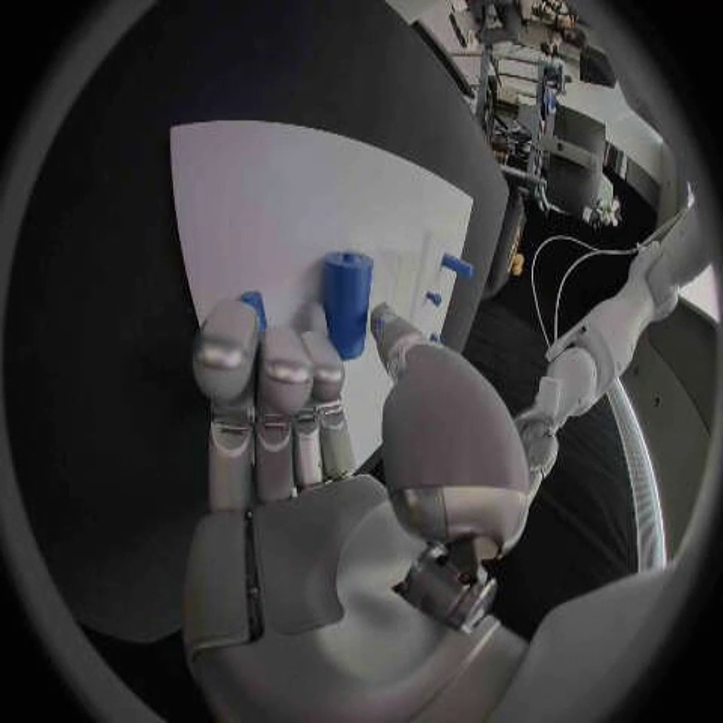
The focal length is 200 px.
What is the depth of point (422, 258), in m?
0.210
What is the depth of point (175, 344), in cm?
8.5
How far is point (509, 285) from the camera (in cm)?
235.3
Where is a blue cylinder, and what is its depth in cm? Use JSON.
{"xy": [347, 277], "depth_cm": 11.7}
